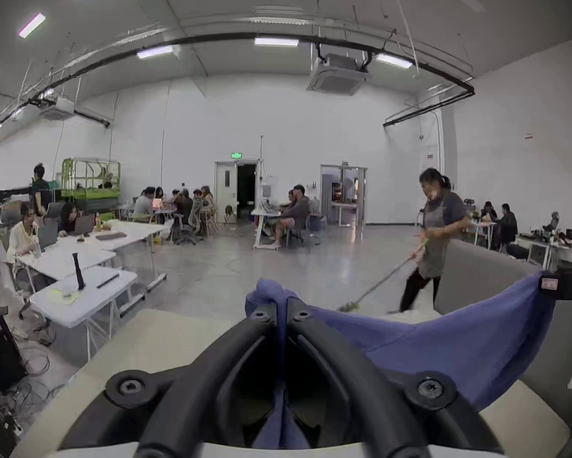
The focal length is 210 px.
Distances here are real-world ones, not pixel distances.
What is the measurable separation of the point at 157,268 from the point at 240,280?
135.9cm

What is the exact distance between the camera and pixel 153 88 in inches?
216.45

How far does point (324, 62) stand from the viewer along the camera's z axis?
2.79 metres

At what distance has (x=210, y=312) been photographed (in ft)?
6.51

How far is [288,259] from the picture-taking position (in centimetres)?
383.3

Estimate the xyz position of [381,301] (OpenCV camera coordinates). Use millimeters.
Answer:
(1160, 900, 2339)

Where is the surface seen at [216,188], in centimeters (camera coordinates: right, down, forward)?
(-226.5, -129.8, 658.7)

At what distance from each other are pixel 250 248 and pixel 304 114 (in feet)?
15.90

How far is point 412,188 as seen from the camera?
7113mm

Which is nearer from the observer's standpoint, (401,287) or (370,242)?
(401,287)

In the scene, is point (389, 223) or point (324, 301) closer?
point (324, 301)

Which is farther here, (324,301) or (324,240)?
(324,240)

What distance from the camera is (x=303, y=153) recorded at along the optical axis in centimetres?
657.2

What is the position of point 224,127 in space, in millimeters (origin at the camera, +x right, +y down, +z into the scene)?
(-1982, -3290, 6143)

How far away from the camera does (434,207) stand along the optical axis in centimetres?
144.9

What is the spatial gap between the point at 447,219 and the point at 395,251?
3.40m

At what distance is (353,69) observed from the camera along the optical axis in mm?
2771

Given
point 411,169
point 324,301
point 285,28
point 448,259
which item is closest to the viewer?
point 448,259

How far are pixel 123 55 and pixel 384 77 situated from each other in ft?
24.43

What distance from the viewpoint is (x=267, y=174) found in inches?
259.52

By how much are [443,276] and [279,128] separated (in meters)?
6.43

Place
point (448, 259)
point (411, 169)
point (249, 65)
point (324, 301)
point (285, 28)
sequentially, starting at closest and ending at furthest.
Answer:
point (448, 259) → point (324, 301) → point (285, 28) → point (249, 65) → point (411, 169)

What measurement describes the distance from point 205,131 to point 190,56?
2516mm
